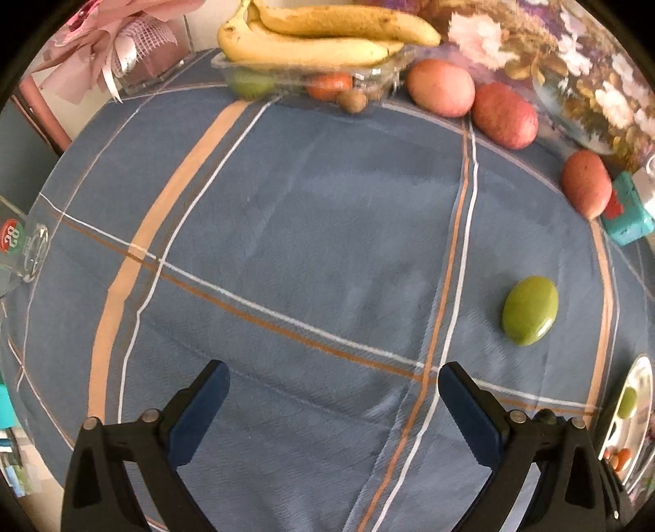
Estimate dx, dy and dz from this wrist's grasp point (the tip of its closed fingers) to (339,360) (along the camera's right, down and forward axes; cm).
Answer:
(0.5, 0.8, 1.1)

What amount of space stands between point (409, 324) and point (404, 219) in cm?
7.1

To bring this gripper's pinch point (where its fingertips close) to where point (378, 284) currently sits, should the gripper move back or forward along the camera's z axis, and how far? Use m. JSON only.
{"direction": "forward", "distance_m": 0.023}

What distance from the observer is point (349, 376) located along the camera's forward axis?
0.139m

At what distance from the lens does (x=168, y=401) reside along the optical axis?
12.9 cm

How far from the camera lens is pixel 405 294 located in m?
0.152

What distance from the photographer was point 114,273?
151 millimetres

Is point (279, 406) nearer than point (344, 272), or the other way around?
point (279, 406)

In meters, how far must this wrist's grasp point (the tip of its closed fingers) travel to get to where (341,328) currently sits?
0.020

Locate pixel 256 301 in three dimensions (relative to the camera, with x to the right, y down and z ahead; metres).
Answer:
(-0.045, 0.009, 0.149)

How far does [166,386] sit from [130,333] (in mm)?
50

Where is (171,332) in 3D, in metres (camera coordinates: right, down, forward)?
(-0.105, 0.030, 0.142)

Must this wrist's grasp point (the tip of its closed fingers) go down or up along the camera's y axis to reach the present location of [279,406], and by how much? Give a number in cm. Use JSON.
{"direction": "down", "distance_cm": 3.5}

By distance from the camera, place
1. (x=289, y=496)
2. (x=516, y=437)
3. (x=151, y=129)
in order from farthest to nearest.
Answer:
(x=151, y=129) → (x=289, y=496) → (x=516, y=437)

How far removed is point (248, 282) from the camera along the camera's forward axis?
0.152 meters

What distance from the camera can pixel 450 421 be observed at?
13.1 cm

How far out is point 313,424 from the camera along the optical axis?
0.131m

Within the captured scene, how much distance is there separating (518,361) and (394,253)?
0.123 meters

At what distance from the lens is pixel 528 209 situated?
17.5 cm

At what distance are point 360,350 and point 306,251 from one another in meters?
0.070

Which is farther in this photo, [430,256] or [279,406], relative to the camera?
[430,256]

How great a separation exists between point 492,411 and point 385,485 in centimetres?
10.2

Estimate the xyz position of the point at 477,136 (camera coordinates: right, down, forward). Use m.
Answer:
(0.154, -0.157, 0.197)

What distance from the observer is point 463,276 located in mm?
156

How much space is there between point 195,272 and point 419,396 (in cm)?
16.5

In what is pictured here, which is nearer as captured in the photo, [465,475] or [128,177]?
[465,475]

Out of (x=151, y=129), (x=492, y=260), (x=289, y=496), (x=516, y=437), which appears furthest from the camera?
(x=151, y=129)
